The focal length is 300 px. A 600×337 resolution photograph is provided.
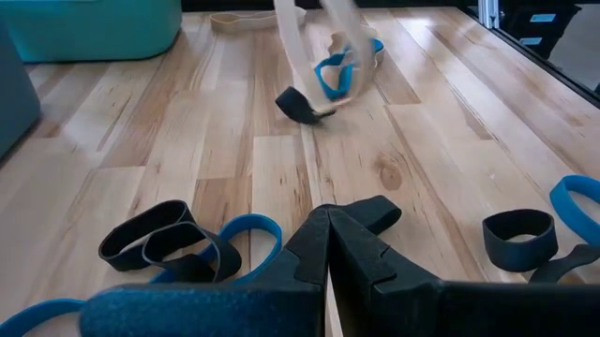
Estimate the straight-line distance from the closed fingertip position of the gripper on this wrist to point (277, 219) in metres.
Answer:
0.11

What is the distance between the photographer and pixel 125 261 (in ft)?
0.58

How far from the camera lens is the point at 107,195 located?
0.738 feet

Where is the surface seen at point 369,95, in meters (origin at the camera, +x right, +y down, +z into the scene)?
(0.074, -0.083, 0.329)

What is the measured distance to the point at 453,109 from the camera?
0.31 m

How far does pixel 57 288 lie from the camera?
6.89 inches

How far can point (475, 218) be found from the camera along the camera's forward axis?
215mm

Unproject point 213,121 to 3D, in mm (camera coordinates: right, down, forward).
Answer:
(-86, -48, 293)

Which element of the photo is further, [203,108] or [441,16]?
[441,16]

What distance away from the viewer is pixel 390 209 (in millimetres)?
197

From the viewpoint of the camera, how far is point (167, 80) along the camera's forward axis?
1.133 feet

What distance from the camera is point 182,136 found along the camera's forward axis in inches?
10.86

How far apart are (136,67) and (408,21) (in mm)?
408

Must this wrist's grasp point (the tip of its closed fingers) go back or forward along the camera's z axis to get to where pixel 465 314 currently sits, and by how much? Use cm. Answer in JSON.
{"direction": "back", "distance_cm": 7.4}

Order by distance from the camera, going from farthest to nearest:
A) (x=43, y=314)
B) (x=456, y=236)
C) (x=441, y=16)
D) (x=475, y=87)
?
(x=441, y=16)
(x=475, y=87)
(x=456, y=236)
(x=43, y=314)

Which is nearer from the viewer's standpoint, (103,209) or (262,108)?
(103,209)

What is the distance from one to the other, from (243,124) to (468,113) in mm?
226

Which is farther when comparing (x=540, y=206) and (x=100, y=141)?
(x=100, y=141)

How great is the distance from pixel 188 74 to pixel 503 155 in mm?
339

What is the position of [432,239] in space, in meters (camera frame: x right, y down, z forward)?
(0.087, 0.045, 0.202)

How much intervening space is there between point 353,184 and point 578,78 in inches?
13.57

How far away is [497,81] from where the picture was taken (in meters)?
0.35

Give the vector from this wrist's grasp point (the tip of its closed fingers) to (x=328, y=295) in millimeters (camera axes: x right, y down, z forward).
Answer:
(5, 53, 65)

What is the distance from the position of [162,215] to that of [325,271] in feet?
0.55

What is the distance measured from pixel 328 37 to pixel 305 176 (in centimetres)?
28.1

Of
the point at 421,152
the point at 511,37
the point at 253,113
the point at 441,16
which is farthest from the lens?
the point at 441,16

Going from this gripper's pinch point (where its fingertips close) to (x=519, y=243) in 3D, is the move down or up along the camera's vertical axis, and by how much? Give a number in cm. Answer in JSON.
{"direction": "down", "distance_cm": 2.2}
